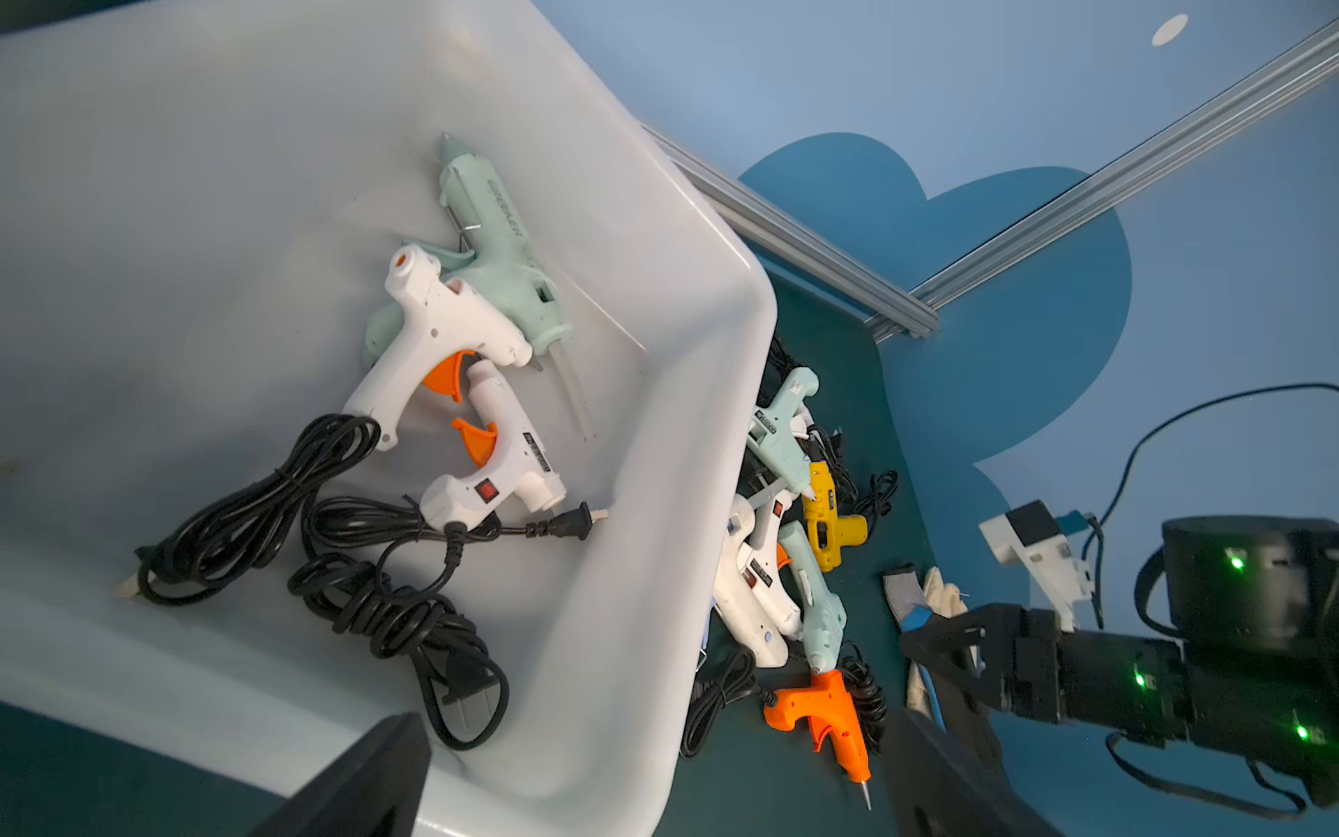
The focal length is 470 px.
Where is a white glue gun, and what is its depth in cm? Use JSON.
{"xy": [453, 321], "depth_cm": 27.0}
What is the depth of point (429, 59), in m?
0.290
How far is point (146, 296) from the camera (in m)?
0.204
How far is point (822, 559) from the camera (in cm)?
48.2
